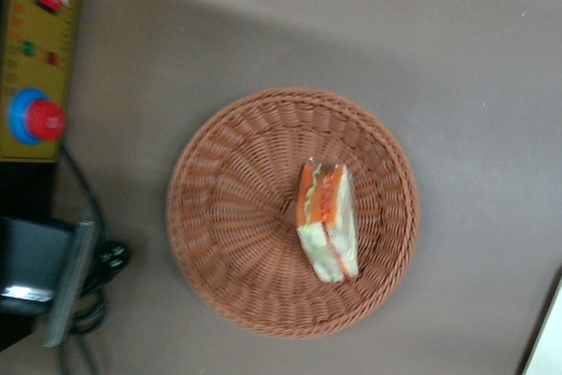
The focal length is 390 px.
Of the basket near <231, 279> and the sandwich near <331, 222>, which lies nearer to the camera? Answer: sandwich
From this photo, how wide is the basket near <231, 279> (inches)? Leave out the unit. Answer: 11.5
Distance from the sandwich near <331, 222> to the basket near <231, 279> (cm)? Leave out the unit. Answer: 19.0
